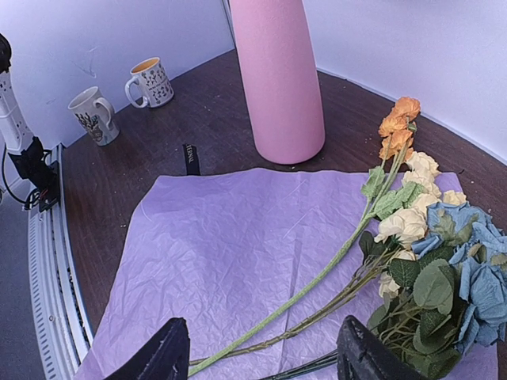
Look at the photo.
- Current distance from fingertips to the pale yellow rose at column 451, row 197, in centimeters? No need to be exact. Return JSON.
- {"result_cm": 33}
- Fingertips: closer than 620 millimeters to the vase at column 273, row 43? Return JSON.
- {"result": true}
